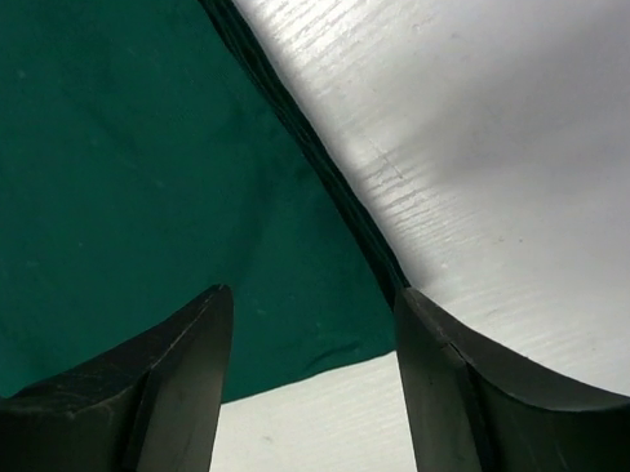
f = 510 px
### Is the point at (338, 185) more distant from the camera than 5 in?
Yep.

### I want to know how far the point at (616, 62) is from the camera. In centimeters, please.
14.8

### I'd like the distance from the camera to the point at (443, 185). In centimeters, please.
18.0

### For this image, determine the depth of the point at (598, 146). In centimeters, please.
16.1

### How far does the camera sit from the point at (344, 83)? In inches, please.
6.7

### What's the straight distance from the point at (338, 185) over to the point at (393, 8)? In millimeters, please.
63

